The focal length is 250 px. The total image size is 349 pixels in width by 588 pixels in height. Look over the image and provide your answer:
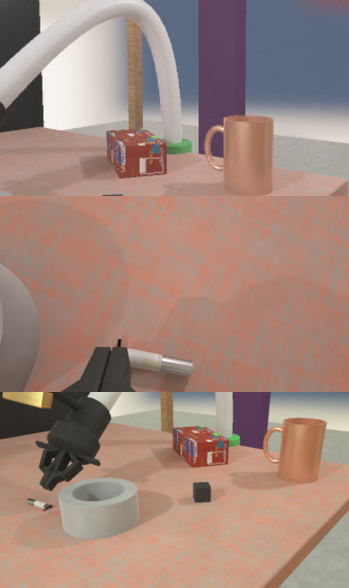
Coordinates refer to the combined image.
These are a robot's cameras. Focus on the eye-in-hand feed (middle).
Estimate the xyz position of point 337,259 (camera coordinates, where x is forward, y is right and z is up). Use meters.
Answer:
(0.208, 0.138, 0.029)

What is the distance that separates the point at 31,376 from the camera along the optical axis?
0.15 m

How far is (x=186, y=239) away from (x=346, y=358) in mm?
152

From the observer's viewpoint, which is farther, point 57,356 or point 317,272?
point 317,272

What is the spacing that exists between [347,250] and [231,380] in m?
0.15

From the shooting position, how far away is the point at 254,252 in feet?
0.64

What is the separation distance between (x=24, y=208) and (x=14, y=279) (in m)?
0.06

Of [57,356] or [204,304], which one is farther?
[204,304]

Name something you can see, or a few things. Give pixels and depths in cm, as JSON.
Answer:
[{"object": "battery", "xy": [160, 363], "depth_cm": 15.1}]

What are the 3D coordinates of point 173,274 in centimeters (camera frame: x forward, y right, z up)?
(17.7, -0.1, 1.4)

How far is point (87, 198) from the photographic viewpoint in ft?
0.58

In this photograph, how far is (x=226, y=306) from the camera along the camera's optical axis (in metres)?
0.18

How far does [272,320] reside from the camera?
0.18 m

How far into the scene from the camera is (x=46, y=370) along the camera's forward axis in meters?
0.15

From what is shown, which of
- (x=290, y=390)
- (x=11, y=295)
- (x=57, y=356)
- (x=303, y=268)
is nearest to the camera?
(x=11, y=295)

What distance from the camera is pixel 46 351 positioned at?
0.15m

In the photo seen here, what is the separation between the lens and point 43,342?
0.15 metres

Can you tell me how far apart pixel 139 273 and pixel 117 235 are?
0.03 metres
